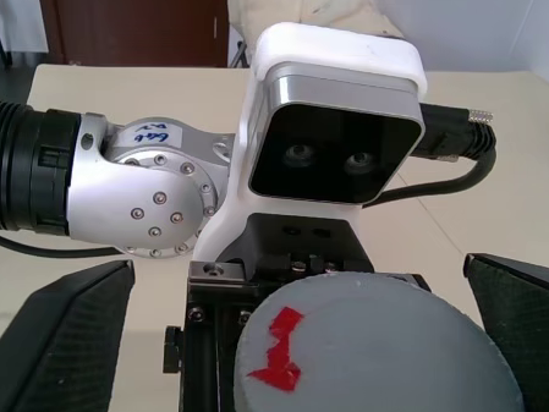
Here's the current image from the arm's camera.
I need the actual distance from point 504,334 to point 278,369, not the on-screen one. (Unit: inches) 1.7 in
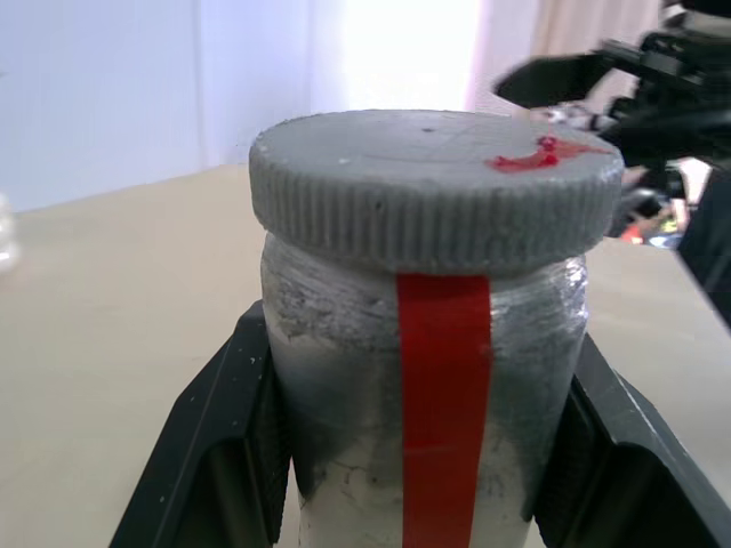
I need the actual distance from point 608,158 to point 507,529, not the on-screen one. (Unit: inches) 2.2 in
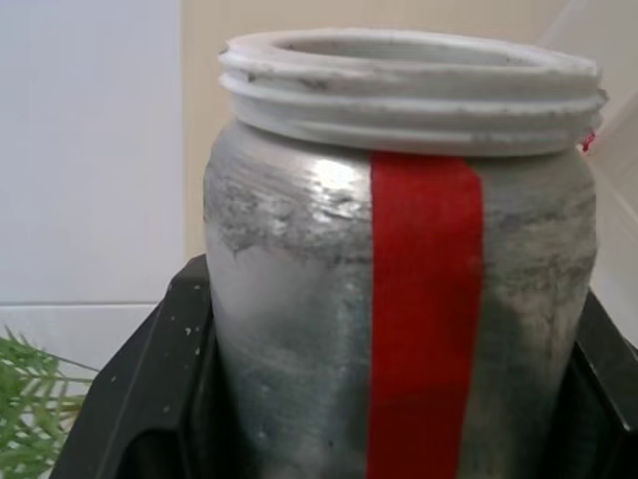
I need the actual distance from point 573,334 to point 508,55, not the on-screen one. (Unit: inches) 1.4 in
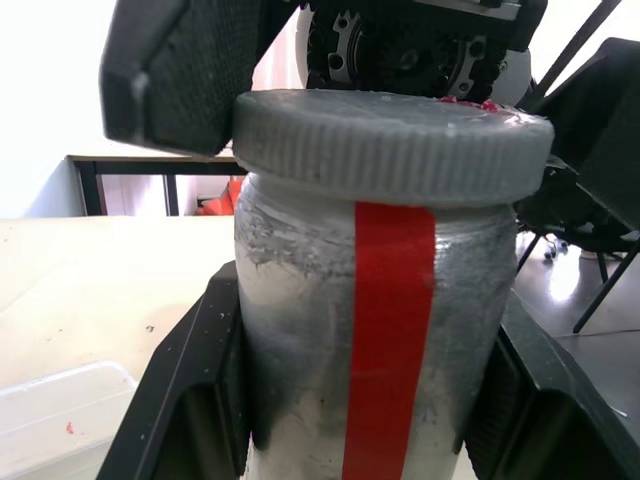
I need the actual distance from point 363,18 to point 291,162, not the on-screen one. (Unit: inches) 2.8 in
